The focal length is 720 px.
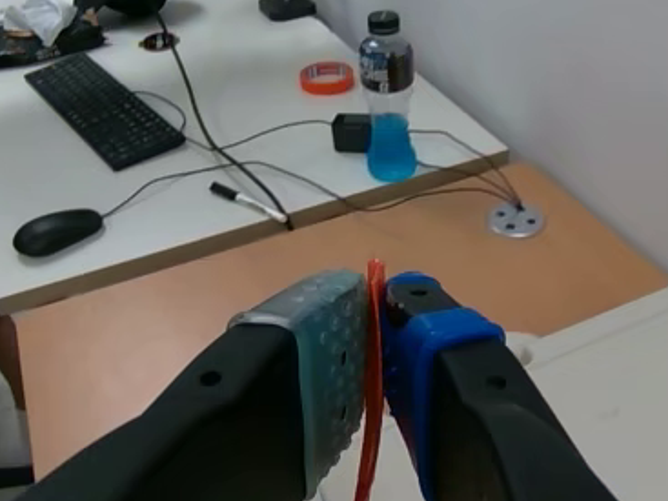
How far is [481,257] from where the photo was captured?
85.3 cm

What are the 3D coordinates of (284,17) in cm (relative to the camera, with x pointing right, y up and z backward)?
(-9.3, 46.5, -147.4)

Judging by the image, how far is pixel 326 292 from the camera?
114mm

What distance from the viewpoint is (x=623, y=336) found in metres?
0.441

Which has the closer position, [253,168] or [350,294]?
[350,294]

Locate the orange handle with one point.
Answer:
[374,434]

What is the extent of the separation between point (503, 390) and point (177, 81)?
126.0cm

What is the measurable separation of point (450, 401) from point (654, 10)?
727 mm

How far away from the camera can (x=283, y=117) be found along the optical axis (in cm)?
114.8

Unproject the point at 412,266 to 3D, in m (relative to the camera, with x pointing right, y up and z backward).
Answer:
(0.095, -0.020, -0.854)

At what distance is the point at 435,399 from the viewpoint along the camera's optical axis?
9.9 cm

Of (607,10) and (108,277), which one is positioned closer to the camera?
(607,10)

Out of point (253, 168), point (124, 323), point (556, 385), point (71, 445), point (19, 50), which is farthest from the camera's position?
point (19, 50)

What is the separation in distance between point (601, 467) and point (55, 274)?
27.77 inches

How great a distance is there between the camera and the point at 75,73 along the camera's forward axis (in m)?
1.299

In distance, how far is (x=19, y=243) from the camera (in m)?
0.918

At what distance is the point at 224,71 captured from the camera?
1294mm

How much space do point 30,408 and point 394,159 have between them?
52.9 centimetres
